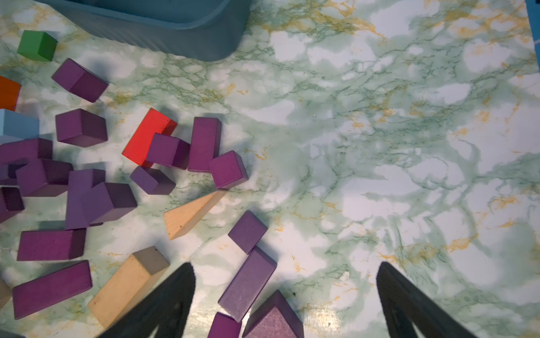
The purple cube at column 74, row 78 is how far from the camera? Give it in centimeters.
Estimated at 21.3 centimetres.

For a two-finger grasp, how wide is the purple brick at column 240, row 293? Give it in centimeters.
I'd estimate 2.9 centimetres.

